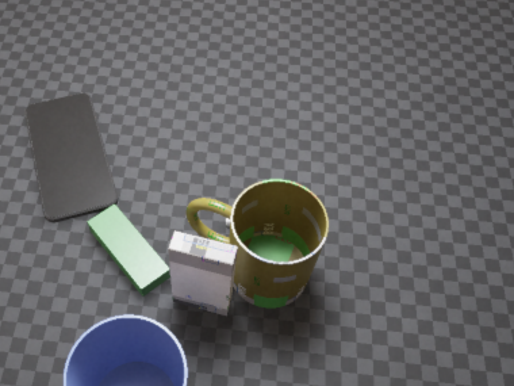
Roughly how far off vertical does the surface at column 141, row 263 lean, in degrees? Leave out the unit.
90

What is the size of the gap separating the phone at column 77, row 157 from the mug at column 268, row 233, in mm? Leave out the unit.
85

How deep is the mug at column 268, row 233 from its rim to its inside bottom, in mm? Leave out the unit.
85

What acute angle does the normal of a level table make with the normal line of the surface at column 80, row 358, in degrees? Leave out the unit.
86

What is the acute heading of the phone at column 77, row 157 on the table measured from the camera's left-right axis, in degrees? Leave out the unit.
70

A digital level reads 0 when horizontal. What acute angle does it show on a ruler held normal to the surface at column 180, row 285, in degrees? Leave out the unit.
0

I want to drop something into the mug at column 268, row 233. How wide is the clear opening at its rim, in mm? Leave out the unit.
72

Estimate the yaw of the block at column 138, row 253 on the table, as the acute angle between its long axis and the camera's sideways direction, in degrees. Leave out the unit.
49

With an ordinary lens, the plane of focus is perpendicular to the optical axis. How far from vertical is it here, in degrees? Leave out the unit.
57

